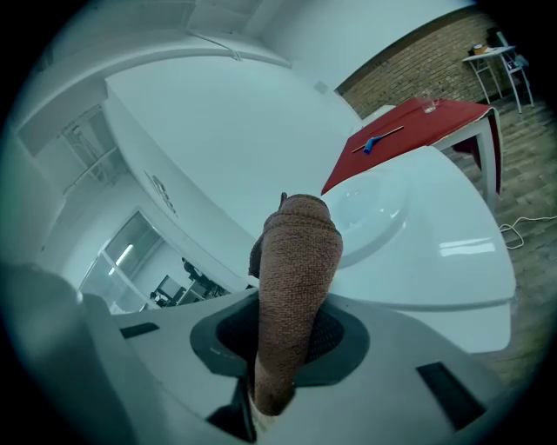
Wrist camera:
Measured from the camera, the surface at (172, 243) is 67.2 inches away.
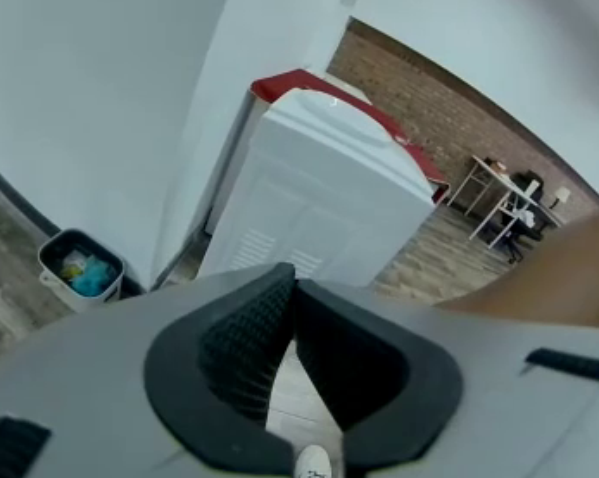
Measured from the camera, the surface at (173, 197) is 24.3 inches away.
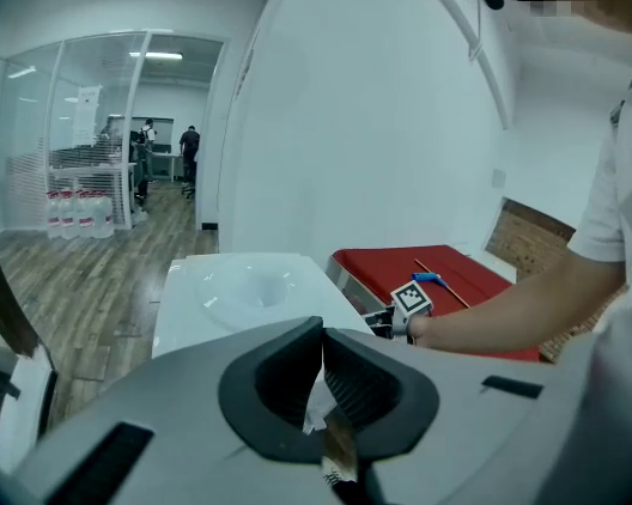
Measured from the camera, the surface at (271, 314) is 8.6 inches away.
